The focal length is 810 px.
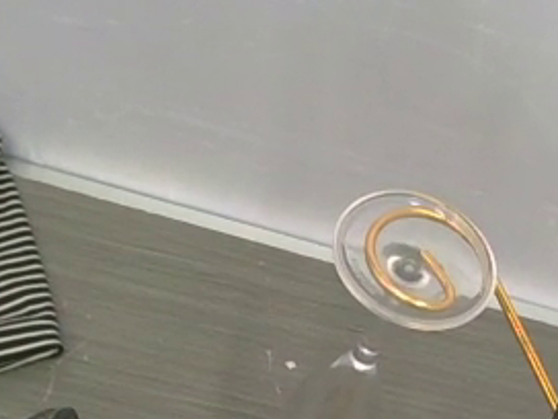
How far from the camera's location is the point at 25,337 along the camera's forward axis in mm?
580

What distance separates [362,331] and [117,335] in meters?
0.192

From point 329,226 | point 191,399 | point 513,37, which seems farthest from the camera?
point 329,226

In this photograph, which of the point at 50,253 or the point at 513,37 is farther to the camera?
the point at 50,253

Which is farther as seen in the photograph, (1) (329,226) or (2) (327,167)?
(1) (329,226)

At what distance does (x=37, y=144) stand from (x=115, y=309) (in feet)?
0.566

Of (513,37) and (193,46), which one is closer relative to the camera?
(513,37)

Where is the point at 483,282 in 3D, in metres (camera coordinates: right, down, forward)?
(0.085, 0.030, 0.332)

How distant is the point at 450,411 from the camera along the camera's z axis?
60.9cm

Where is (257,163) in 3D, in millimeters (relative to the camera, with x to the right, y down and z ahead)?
(-16, -35, 661)

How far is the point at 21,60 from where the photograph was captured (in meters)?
0.639

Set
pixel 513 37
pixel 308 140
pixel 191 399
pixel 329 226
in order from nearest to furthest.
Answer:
pixel 513 37, pixel 191 399, pixel 308 140, pixel 329 226

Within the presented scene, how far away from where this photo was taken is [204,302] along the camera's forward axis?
2.100ft

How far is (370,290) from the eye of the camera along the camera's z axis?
0.322 m

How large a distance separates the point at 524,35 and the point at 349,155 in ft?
0.536

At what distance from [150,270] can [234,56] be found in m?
0.182

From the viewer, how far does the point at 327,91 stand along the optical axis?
1.940ft

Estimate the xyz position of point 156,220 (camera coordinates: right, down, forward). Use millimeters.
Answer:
(-101, 11, 685)

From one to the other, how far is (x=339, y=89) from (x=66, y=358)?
27.7 cm

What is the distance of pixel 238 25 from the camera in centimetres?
56.8

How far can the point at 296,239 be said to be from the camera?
0.697m

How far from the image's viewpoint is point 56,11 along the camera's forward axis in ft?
1.963

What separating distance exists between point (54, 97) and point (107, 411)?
253 millimetres
